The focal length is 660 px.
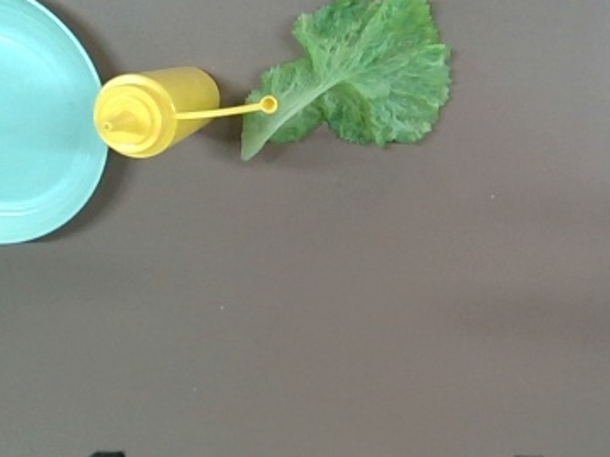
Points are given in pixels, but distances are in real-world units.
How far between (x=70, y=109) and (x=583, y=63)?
395mm

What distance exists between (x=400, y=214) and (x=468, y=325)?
114 millimetres

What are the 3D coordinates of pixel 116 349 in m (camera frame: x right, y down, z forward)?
(-0.162, 0.105, 0.588)

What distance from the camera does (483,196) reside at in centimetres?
51.8

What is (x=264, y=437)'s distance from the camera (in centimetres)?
59.8

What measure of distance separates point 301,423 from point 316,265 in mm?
151

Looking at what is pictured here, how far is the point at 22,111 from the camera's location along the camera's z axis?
532 millimetres

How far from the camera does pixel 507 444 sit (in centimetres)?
57.7

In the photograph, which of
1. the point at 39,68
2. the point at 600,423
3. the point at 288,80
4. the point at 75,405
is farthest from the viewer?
the point at 75,405

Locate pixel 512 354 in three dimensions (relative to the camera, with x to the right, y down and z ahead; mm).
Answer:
(179, 109, 552)

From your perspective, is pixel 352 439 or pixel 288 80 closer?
pixel 288 80

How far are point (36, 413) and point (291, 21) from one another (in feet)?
1.355

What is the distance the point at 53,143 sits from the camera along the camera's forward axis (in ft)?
1.757

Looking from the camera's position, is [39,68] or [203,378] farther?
[203,378]

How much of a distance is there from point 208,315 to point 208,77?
0.654 feet

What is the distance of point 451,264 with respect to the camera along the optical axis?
0.536 metres

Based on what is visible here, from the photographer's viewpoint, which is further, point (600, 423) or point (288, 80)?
point (600, 423)

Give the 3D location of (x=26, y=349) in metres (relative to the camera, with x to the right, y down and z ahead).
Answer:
(-0.241, 0.105, 0.596)

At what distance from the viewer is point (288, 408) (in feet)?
1.928

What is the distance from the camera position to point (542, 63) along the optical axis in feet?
1.592

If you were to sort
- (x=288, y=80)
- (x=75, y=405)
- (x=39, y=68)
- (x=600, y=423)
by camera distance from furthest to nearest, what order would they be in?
(x=75, y=405) > (x=600, y=423) > (x=39, y=68) > (x=288, y=80)

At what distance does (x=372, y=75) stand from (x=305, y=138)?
0.075m

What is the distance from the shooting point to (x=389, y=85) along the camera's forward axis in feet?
1.598
